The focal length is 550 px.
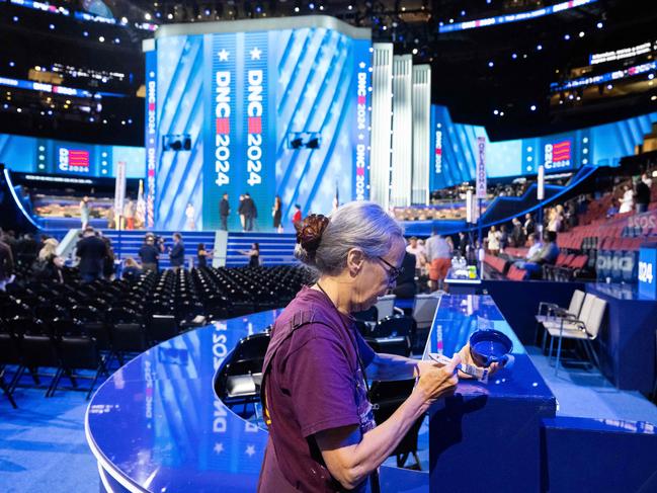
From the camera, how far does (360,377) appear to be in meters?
1.22

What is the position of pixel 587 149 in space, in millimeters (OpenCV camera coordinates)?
(13354, -5008, 28266)

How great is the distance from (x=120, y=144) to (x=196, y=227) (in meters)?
17.3

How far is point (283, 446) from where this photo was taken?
1146mm

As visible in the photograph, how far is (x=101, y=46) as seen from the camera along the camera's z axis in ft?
98.8

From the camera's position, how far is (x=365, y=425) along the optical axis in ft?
3.96

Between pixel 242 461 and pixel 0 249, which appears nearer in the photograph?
pixel 242 461

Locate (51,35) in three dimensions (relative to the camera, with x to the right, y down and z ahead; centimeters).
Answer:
(-1451, -1101, 2869)

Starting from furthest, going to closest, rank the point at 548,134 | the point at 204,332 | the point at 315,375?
the point at 548,134 → the point at 204,332 → the point at 315,375

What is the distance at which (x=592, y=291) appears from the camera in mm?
6793

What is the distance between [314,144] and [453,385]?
1958 cm

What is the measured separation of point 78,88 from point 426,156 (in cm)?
2172

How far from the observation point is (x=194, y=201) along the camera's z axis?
21031 mm

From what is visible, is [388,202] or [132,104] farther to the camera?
[132,104]

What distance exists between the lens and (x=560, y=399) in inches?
203

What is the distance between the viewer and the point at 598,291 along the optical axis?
642 centimetres

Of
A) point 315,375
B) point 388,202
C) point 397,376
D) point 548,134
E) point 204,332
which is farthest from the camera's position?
point 548,134

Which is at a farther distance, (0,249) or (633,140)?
(633,140)

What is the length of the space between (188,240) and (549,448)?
1847cm

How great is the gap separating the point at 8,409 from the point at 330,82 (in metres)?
17.5

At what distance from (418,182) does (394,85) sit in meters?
4.44

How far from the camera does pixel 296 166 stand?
20359mm

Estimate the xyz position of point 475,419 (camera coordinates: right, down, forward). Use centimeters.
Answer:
(35, 41, 130)
